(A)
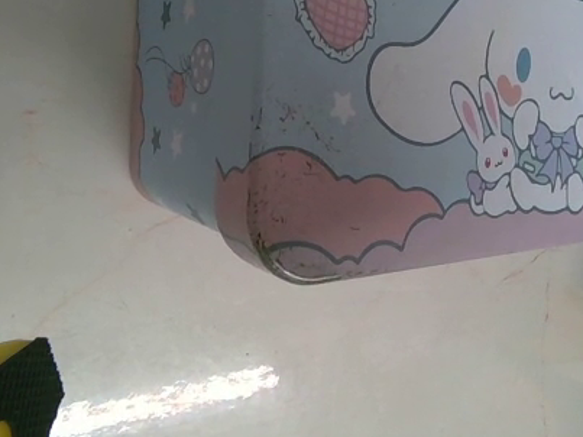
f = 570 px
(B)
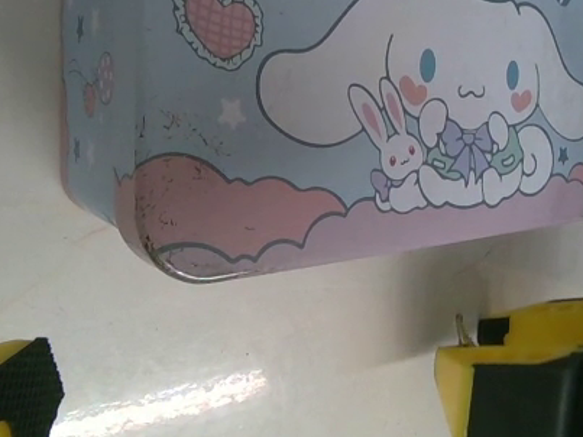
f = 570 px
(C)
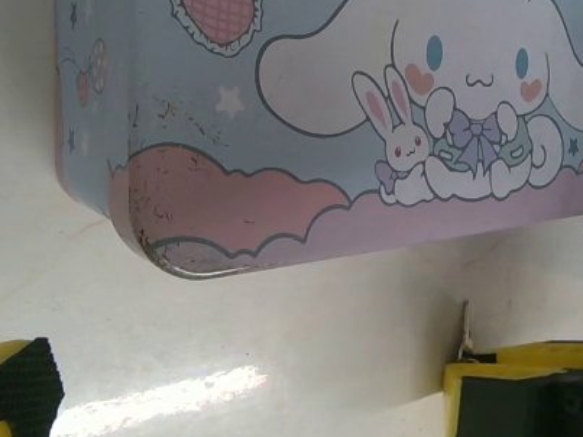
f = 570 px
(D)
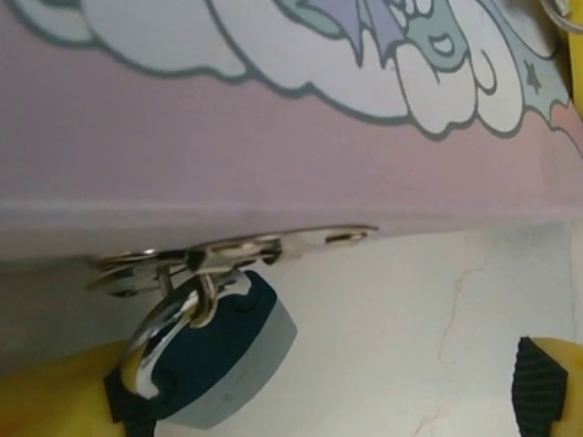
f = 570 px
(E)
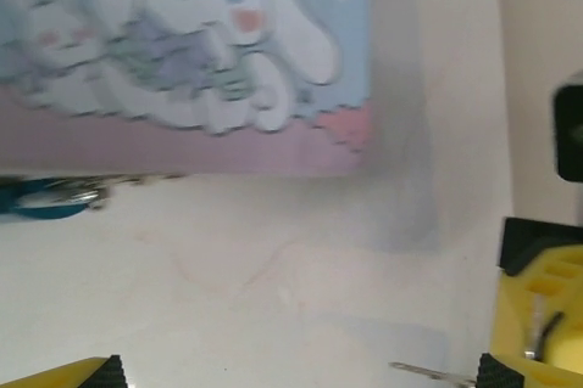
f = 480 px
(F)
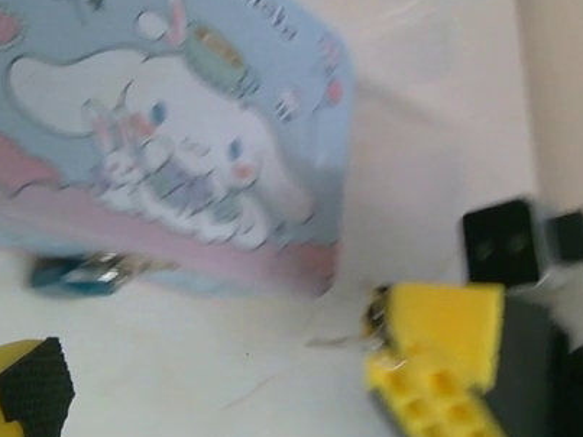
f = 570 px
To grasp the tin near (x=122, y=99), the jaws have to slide left.
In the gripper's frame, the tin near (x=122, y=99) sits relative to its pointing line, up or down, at 0.9 centimeters up.
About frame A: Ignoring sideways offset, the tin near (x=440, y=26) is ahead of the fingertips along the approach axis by 4.9 centimeters.
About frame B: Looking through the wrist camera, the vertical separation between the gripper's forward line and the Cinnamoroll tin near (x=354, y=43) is 4.0 centimeters up.
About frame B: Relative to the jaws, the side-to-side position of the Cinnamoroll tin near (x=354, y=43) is 0.4 centimeters to the right.
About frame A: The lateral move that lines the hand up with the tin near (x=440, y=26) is 2.2 centimeters to the right.
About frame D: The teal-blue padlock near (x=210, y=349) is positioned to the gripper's left.
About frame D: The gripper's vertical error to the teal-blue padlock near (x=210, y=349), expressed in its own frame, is 0.9 centimeters up.
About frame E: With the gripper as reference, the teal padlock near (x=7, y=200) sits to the left.
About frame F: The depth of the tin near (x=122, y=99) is 18.2 centimeters.
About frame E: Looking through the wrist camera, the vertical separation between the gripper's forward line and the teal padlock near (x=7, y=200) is 1.3 centimeters up.
